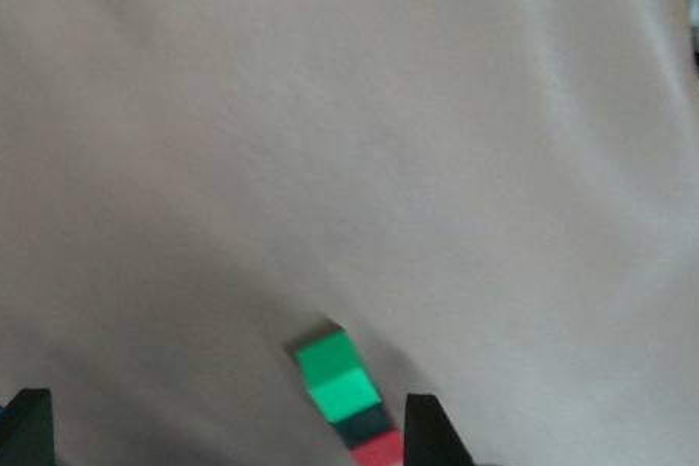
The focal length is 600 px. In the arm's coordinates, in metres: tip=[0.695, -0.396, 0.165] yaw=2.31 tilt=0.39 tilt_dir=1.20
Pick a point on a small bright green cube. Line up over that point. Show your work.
Small bright green cube: pixel (340, 383)
Where the gripper would land: (188, 192)
Offset right in the picture ≈ 0.081 m
Offset up in the picture ≈ -0.124 m
Picture right, in the arm's axes = (cos(yaw), sin(yaw)) = (cos(2.31), sin(2.31)) = (-0.674, 0.739)
Picture up, in the arm's axes = (-sin(yaw), cos(yaw)) = (-0.739, -0.674)
Move = offset right * picture right + offset up * picture up = 0.081 * (-0.674, 0.739) + (-0.124) * (-0.739, -0.674) = (0.037, 0.143) m
Target = tip + move = (0.695, -0.396) + (0.037, 0.143) = (0.732, -0.253) m
Length of the move = sqrt(0.037^2 + 0.143^2) = 0.148 m
Already lined up (within 0.02 m)? 0.148 >= 0.02, so no
